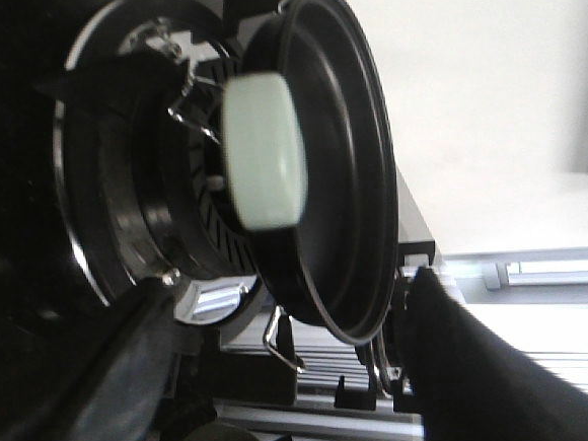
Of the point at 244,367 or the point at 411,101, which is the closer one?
the point at 244,367

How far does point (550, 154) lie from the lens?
0.73 meters

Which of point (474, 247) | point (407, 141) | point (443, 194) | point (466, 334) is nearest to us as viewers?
point (466, 334)

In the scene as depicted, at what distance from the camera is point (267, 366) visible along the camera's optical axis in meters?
0.22

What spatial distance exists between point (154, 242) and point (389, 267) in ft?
0.45

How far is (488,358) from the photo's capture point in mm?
83

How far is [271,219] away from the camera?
0.306 feet

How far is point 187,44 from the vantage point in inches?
10.19

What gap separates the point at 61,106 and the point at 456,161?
694mm

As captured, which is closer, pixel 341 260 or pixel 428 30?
pixel 341 260

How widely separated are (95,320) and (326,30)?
206 mm

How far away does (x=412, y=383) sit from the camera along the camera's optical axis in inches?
4.44

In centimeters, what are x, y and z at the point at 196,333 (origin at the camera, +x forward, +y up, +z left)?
(24.3, -5.4, 4.7)

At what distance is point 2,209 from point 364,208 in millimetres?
198

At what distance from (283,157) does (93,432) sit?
0.05 metres

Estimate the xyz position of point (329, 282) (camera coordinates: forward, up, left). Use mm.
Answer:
(269, -33, -19)

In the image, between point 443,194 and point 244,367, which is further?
point 443,194

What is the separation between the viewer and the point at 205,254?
0.728 ft

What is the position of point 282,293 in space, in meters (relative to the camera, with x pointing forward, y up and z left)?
(0.180, -0.026, 0.004)

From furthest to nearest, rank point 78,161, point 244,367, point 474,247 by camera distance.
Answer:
point 474,247 → point 244,367 → point 78,161

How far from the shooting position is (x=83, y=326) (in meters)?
0.09

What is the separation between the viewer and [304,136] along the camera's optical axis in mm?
279

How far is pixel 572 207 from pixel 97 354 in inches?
38.43
